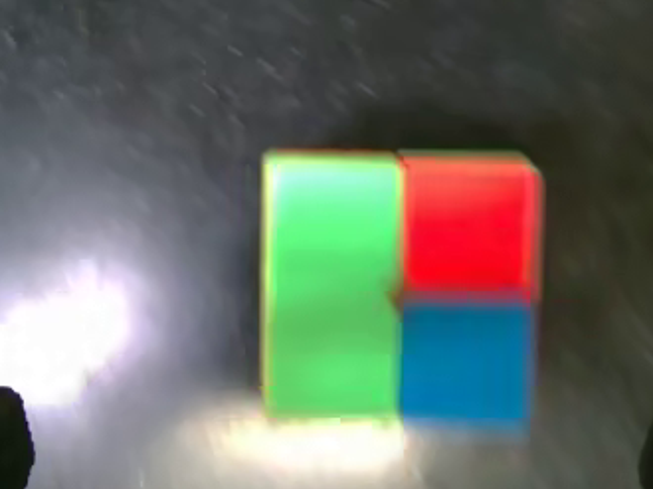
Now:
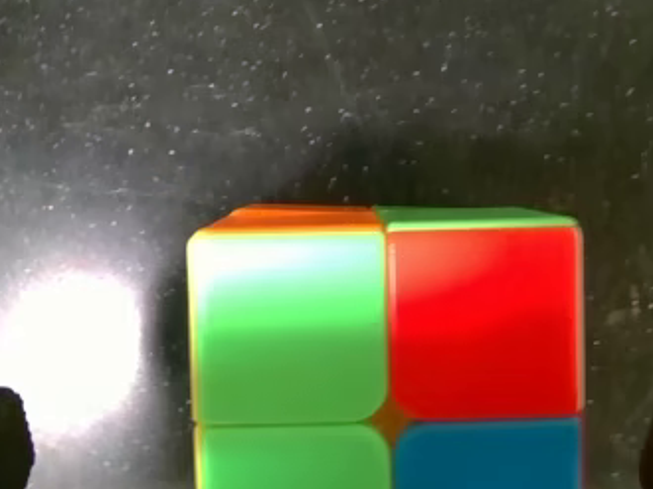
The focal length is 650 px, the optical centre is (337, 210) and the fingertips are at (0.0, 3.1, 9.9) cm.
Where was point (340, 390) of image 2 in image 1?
[366, 269]
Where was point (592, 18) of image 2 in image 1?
[565, 28]
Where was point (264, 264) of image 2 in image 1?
[316, 179]
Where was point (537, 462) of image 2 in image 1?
[500, 332]
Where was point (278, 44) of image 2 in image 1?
[319, 35]
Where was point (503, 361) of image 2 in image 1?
[481, 259]
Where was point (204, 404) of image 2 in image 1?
[273, 270]
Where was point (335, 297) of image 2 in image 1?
[365, 204]
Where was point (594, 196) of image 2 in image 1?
[560, 167]
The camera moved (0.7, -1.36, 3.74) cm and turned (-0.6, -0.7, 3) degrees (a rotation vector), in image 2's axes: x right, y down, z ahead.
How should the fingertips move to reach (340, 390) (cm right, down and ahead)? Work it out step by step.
Same point in image 1: (366, 269)
Lens distortion: small
Corrected for the turn = (366, 269) rotated by (0.6, 0.7, -3) degrees = (377, 260)
Disparity in y = 260 - 390 = -130 px
Pixels from centre = 260 - 210 = 50 px
Depth = (focal length * move down - pixels from centre * move ahead) / disparity = (650 * (-1.36) - 50 * 3.74) / (-130) = (-884 - 187) / (-130) = -1071 / (-130) = 8.2 cm
Right of the camera = (x - centre x) * depth / focal length = (340 - 337) * 8.2 / 650 = 0.0 cm
Down from the camera = (y - centre y) * depth / focal length = (390 - 210) * 8.2 / 650 = 2.3 cm
Offset = (right, down, depth) - fingertips = (0.0, 2.3, 8.2) - (0.0, 3.1, 9.9) = (0.0, -0.8, -1.7) cm
Between the fingers? maybe
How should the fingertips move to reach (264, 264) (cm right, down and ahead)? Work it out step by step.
Same point in image 1: (316, 179)
Lens distortion: small
Corrected for the turn = (316, 179) rotated by (0.6, 0.7, -3) degrees = (322, 173)
Disparity in y = 173 - 264 = -91 px
Pixels from centre = 173 - 210 = -37 px
Depth = (focal length * move down - pixels from centre * move ahead) / disparity = (650 * (-1.36) - (-37) * 3.74) / (-91) = (-884 - (-138.38)) / (-91) = -745.62 / (-91) = 8.2 cm
Right of the camera = (x - centre x) * depth / focal length = (264 - 337) * 8.2 / 650 = -0.9 cm
Down from the camera = (y - centre y) * depth / focal length = (264 - 210) * 8.2 / 650 = 0.7 cm
Offset = (right, down, depth) - fingertips = (-0.9, 0.7, 8.2) - (0.0, 3.1, 9.9) = (-0.9, -2.4, -1.7) cm
Between the fingers? no
